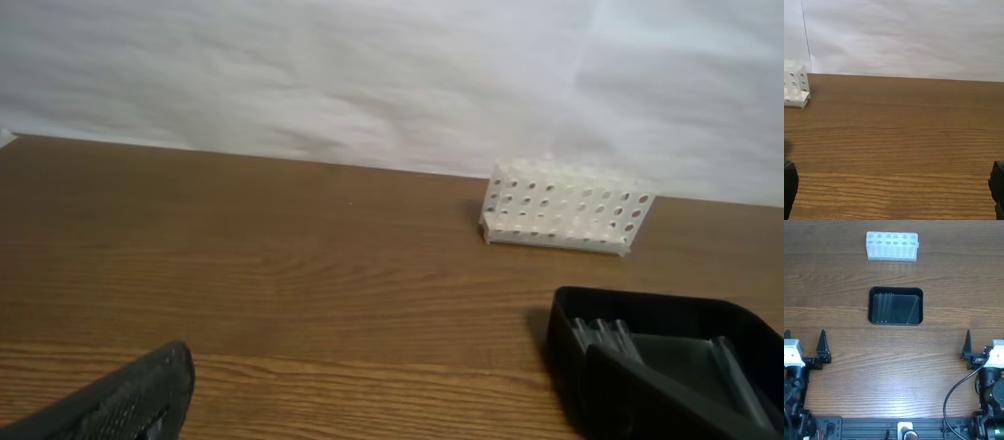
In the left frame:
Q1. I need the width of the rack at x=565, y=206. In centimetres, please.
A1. 10.0cm

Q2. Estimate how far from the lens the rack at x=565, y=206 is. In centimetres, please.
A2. 46.1cm

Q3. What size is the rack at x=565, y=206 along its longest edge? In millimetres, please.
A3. 191mm

